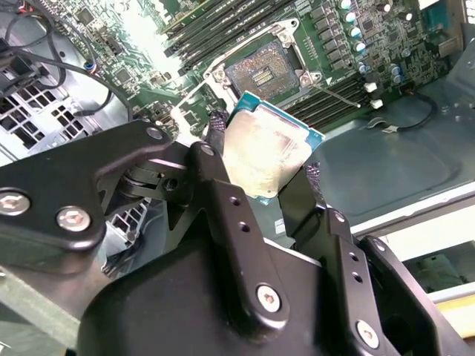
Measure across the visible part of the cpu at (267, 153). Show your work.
Real size ≈ 4.2 cm
Edge pixels: (226, 128), (297, 171)
Size in the image = √((297 - 226)² + (171 - 128)²) = 83 px
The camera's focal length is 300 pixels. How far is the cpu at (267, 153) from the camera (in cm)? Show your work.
Depth = focal length × real size / size in the image = 300 × 4.2 / 83 = 15.2 cm
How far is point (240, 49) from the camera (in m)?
0.277
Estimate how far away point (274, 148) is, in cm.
14.1
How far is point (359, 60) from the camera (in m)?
0.282
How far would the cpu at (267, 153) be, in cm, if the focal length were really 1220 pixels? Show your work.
Depth = focal length × real size / size in the image = 1220 × 4.2 / 83 = 61.7 cm
